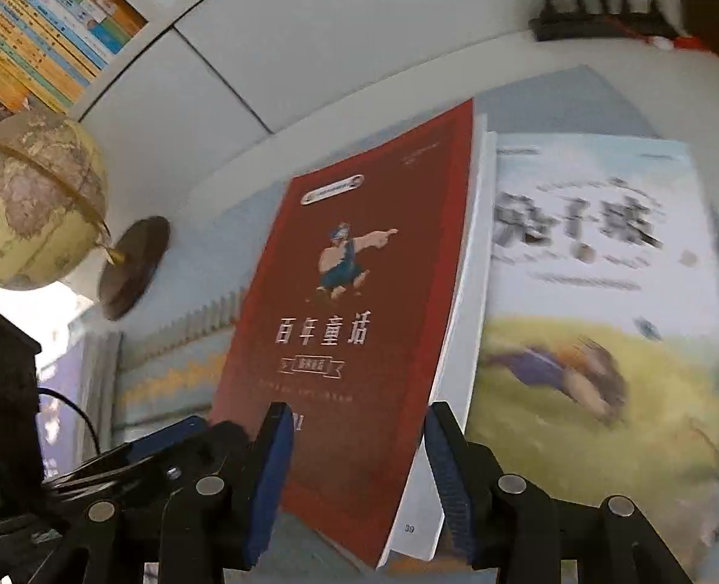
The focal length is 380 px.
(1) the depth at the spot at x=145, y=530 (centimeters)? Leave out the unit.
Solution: 5.9
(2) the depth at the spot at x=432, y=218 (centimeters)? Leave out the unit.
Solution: 17.8
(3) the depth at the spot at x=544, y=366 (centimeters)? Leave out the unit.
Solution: 14.1
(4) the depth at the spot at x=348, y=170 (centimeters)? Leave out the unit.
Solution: 25.1
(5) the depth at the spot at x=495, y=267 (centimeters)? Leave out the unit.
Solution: 17.3
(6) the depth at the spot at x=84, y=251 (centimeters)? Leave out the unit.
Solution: 29.7
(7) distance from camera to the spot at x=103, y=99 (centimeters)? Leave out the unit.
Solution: 30.1
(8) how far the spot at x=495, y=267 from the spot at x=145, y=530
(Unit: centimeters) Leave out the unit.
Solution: 17.2
